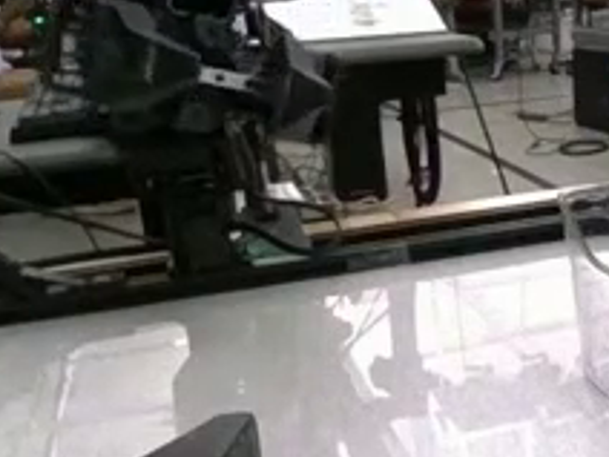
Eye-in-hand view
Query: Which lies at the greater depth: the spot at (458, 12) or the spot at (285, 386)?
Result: the spot at (458, 12)
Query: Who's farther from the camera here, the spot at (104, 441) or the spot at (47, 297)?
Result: the spot at (47, 297)
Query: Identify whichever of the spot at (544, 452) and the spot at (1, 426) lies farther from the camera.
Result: the spot at (1, 426)
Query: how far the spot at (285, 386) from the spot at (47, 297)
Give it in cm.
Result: 25.4 cm
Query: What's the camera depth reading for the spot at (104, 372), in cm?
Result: 64.5 cm
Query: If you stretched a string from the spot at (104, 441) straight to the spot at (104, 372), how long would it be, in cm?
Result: 10.1 cm
